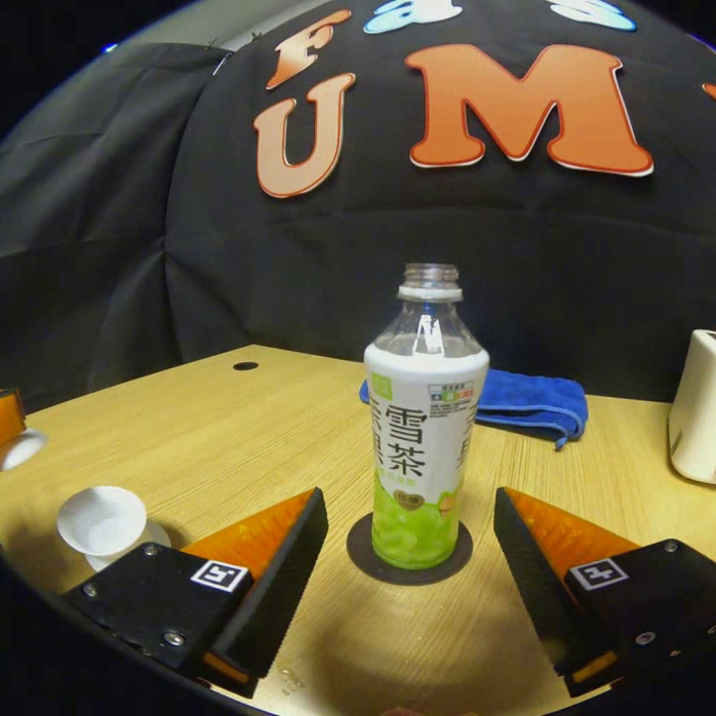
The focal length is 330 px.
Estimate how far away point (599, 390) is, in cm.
43.4
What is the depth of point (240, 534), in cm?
9.3
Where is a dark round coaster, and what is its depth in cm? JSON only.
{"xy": [374, 565], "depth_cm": 17.8}
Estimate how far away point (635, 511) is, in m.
0.208
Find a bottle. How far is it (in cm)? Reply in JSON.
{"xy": [425, 358], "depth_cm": 12.7}
